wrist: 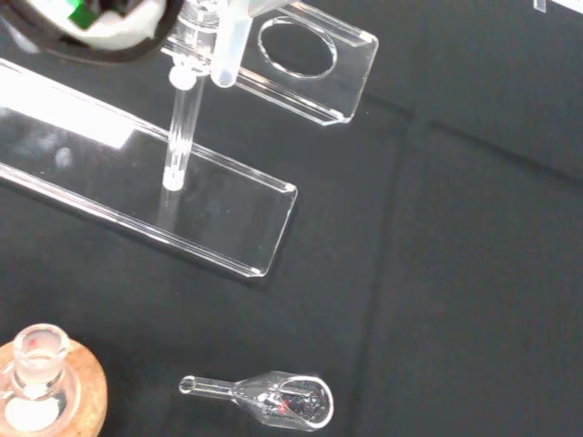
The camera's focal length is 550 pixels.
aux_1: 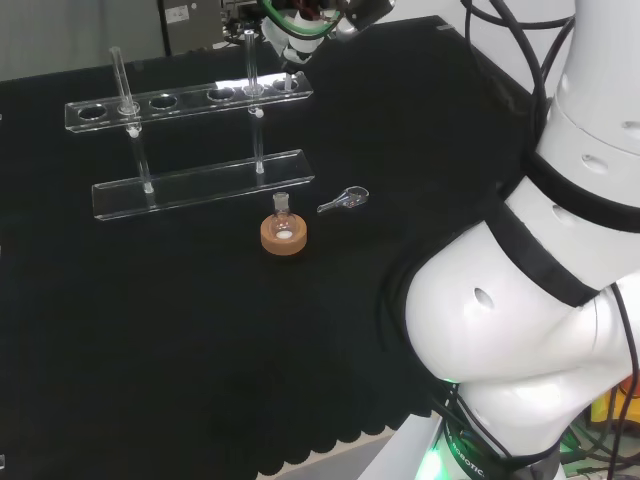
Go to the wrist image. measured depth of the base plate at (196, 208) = 0.46 meters.
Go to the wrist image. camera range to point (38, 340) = 0.30 meters.
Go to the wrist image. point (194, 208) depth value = 0.46 meters.
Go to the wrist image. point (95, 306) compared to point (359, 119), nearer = Point (95, 306).
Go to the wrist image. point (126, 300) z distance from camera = 0.41 meters.
